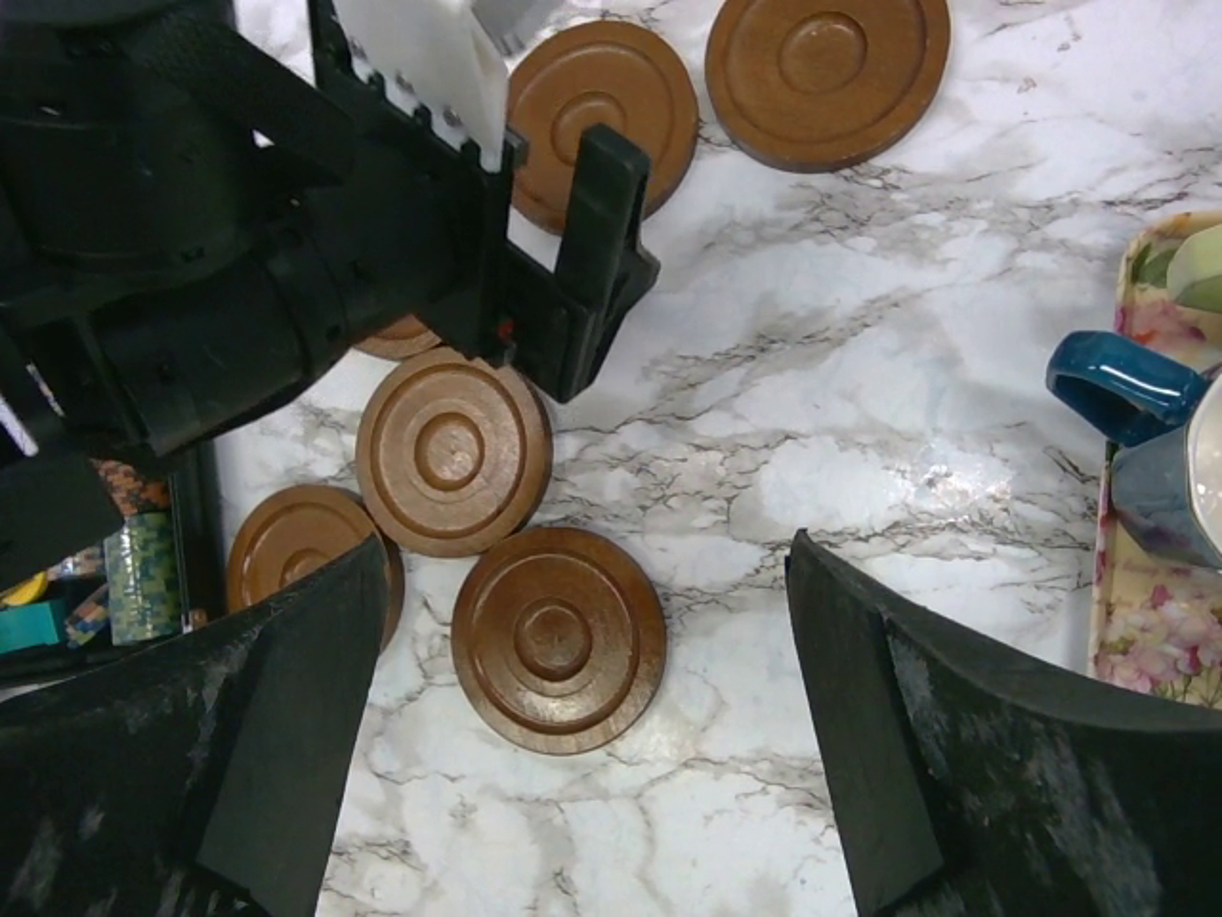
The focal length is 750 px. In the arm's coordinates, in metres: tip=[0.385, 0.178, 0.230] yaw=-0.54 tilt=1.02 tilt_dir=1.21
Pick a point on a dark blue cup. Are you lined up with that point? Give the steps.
Dark blue cup: pixel (1142, 400)
Where the gripper would land if lowered straight down: (736, 555)
Offset right in the image ≈ 0.137 m
Offset up in the image ≈ 0.044 m
Image right, in the arm's axes = (cos(yaw), sin(yaw)) = (cos(-0.54), sin(-0.54)) = (0.858, -0.514)
Image up, in the arm's axes = (-sin(yaw), cos(yaw)) = (0.514, 0.858)
Move = offset right × image right + offset up × image up = 0.137 × (0.858, -0.514) + 0.044 × (0.514, 0.858) = (0.140, -0.033) m
Target = tip + move = (0.385, 0.178) + (0.140, -0.033) = (0.525, 0.145) m
Length of the move = √(0.140² + (-0.033)²) = 0.144 m
Lined up (within 0.02 m)? 0.144 ≥ 0.02, so no
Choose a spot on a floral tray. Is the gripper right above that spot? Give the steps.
Floral tray: pixel (1156, 616)
Where the gripper would land if lowered straight down: (736, 555)
Offset right in the image ≈ 0.168 m
Offset up in the image ≈ -0.028 m
Image right, in the arm's axes = (cos(yaw), sin(yaw)) = (cos(-0.54), sin(-0.54)) = (0.858, -0.514)
Image up, in the arm's axes = (-sin(yaw), cos(yaw)) = (0.514, 0.858)
Move = offset right × image right + offset up × image up = 0.168 × (0.858, -0.514) + (-0.028) × (0.514, 0.858) = (0.130, -0.110) m
Target = tip + move = (0.385, 0.178) + (0.130, -0.110) = (0.515, 0.068) m
Length of the move = √(0.130² + (-0.110)²) = 0.170 m
Lined up (within 0.02 m)? 0.170 ≥ 0.02, so no
